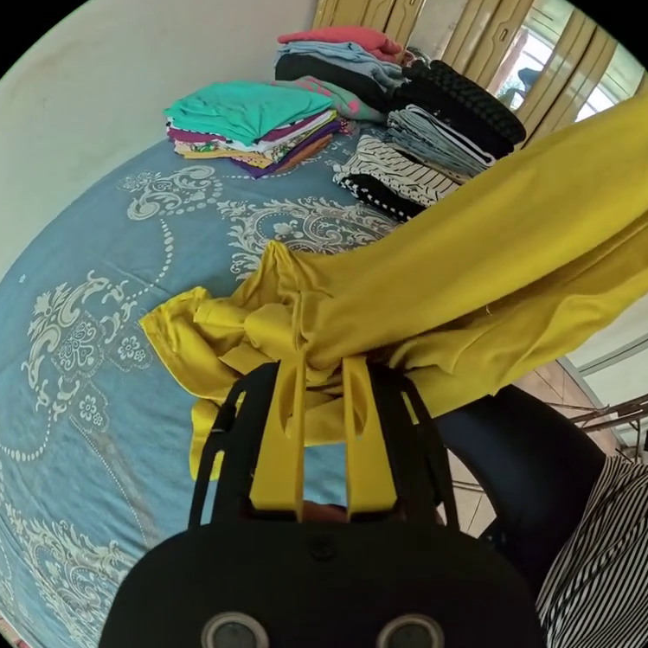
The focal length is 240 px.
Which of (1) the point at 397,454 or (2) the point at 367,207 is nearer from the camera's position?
(1) the point at 397,454

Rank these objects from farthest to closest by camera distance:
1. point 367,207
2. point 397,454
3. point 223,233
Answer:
point 367,207 → point 223,233 → point 397,454

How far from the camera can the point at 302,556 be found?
37 millimetres

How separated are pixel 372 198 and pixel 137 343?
1.683 ft

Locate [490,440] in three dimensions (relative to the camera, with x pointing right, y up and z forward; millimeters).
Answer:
(260, -170, 294)

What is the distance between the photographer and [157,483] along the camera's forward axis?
0.205m

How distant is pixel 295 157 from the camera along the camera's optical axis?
0.519 meters

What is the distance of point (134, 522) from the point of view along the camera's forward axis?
0.567 feet

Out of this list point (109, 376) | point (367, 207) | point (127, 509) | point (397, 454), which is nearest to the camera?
point (397, 454)

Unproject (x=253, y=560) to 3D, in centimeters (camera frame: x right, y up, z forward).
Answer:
(-1.6, -5.1, 3.6)

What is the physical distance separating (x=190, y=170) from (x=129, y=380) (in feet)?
1.735

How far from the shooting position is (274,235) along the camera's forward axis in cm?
41.8

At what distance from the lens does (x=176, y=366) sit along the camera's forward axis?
0.266m

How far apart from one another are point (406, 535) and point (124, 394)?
0.351 m

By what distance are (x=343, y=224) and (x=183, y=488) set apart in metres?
0.496

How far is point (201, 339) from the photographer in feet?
0.901

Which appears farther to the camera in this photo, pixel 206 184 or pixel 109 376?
pixel 206 184

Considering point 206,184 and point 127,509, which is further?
point 206,184

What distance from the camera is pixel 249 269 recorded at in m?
0.373

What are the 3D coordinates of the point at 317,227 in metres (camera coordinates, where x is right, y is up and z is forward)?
(-0.011, 0.181, 0.444)

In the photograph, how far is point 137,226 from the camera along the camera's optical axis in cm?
39.0

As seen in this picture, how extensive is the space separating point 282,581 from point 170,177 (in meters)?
0.716

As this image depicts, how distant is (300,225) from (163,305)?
0.901 feet
